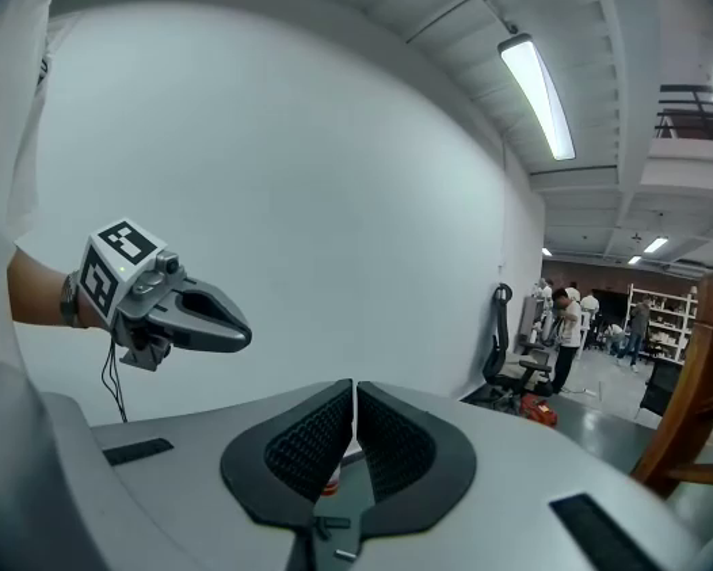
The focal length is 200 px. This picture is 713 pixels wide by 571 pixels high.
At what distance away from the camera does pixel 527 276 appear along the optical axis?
7.379 ft

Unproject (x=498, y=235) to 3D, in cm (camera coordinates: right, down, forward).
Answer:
(123.4, -43.1, 154.4)

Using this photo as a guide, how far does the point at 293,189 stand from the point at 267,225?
0.159m

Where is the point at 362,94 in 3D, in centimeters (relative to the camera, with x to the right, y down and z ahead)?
(2.8, -86.0, 71.4)

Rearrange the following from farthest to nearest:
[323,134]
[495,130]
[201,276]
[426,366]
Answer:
[495,130]
[426,366]
[323,134]
[201,276]

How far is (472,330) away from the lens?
1.507 metres

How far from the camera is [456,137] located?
108.4 centimetres

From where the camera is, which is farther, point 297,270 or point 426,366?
point 426,366

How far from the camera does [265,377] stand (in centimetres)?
70.5

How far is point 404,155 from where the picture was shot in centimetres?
88.7

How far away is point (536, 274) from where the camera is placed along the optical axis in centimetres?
253.6

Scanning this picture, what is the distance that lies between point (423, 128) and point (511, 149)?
5.161 ft

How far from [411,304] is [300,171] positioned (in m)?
0.811

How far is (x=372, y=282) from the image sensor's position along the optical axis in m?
0.898

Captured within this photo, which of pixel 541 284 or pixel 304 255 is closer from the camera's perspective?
pixel 304 255

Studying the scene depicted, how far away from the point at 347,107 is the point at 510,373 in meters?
2.025

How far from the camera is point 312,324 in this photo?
30.65 inches

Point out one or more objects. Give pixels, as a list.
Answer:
- corridor [609,387]
